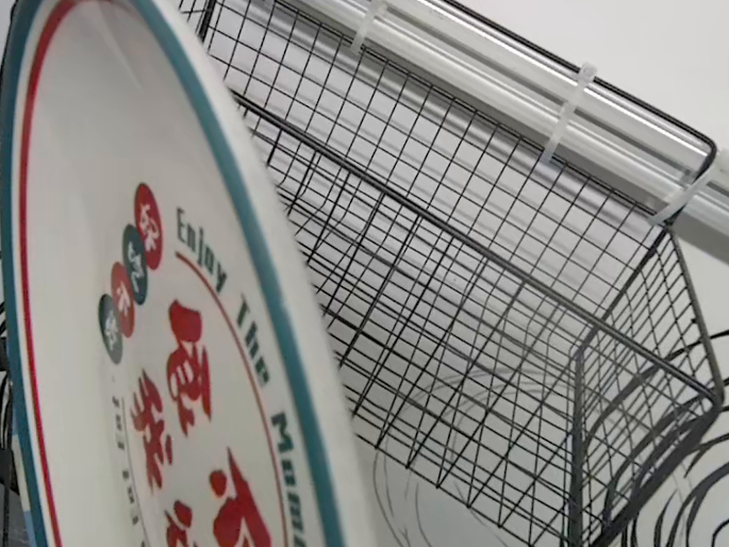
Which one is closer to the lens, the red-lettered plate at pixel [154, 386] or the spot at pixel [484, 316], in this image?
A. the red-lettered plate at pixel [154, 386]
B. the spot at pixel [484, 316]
A.
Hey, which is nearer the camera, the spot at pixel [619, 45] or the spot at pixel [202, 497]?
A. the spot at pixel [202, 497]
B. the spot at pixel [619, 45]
A.
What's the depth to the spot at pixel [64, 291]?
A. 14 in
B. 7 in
B.
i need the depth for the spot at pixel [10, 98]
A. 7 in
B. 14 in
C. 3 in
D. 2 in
A.
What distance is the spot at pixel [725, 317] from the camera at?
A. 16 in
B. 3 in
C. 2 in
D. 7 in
A.
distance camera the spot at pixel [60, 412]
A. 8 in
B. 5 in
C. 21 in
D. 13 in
A.
